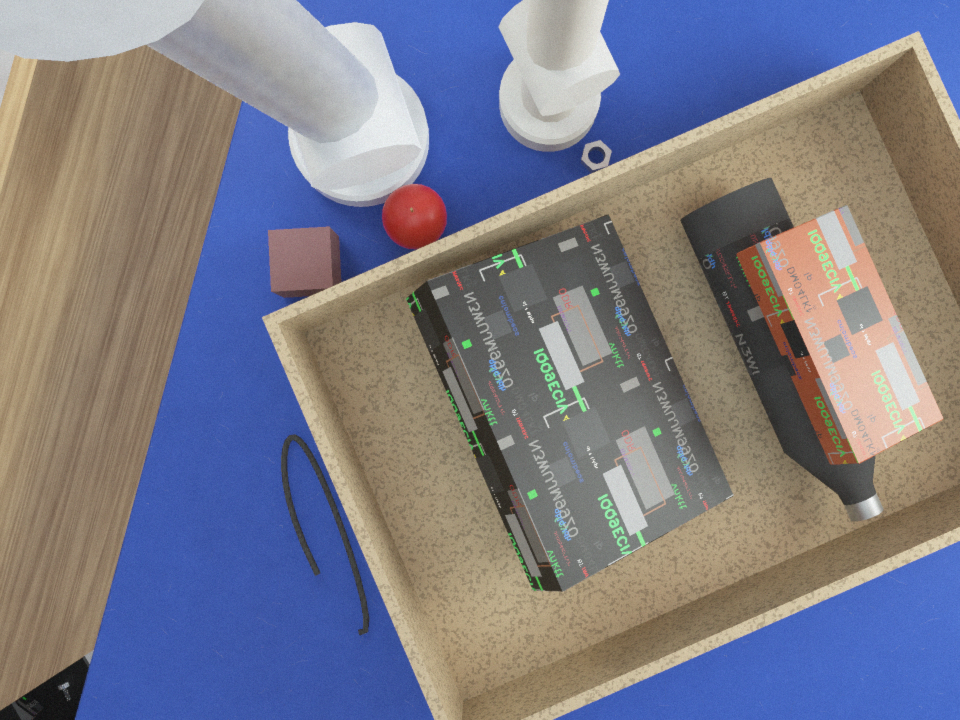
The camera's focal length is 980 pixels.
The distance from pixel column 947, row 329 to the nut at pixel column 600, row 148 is 37.1 centimeters.
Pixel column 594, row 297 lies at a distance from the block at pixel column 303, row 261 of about 26.3 centimeters.
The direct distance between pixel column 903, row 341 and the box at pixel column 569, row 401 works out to 28.1 centimeters.
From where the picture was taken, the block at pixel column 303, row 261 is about 88.0 centimeters away.
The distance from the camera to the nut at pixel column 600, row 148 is 92.7 centimeters.
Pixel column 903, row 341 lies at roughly 81.1 centimeters from the camera.
